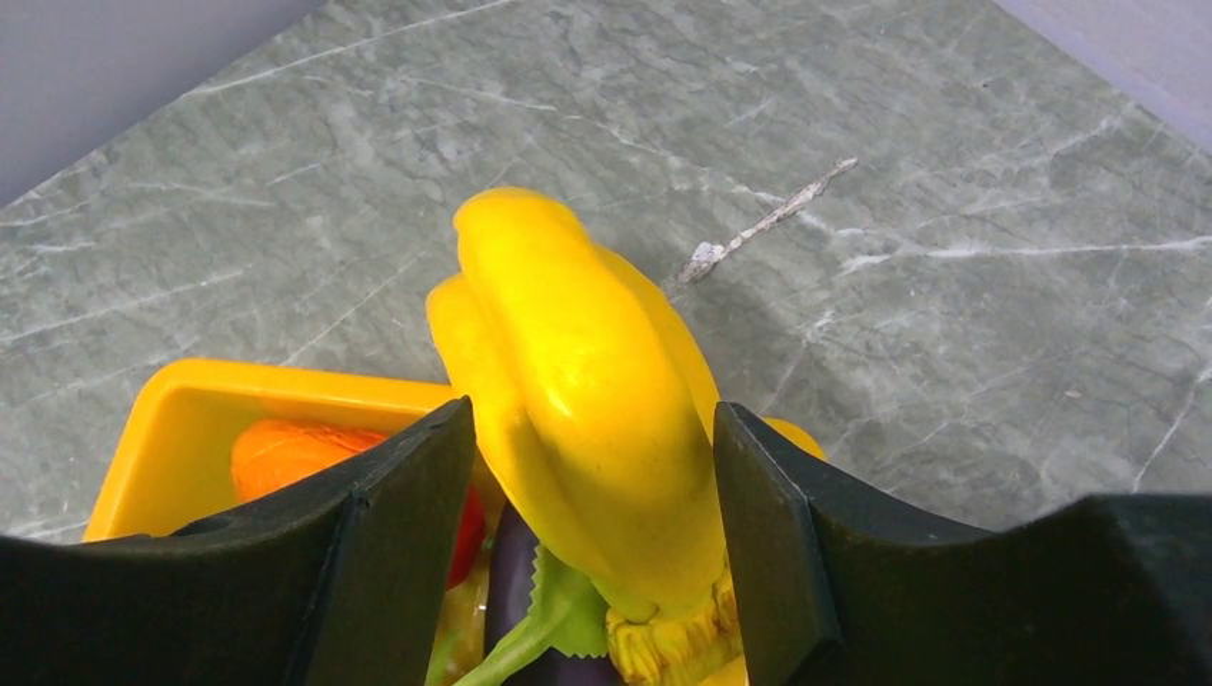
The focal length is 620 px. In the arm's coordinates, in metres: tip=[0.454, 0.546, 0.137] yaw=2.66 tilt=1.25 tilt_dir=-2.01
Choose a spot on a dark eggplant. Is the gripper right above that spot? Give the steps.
Dark eggplant: at (510, 586)
Where the gripper would land: (593, 417)
Gap right in the image ≈ -0.039 m
Gap up in the image ≈ -0.038 m
Image right, in the arm's axes = (cos(yaw), sin(yaw)) = (cos(2.66), sin(2.66)) = (-0.886, 0.463)
Image up, in the arm's axes = (-sin(yaw), cos(yaw)) = (-0.463, -0.886)
Move = gap right * image right + gap up * image up = -0.039 * (-0.886, 0.463) + (-0.038) * (-0.463, -0.886) = (0.052, 0.016) m
Goal = tip + move = (0.454, 0.546) + (0.052, 0.016) = (0.506, 0.562) m
Distance to move = sqrt(0.052^2 + 0.016^2) = 0.054 m
Lined up (within 0.02 m)? 0.054 >= 0.02, so no
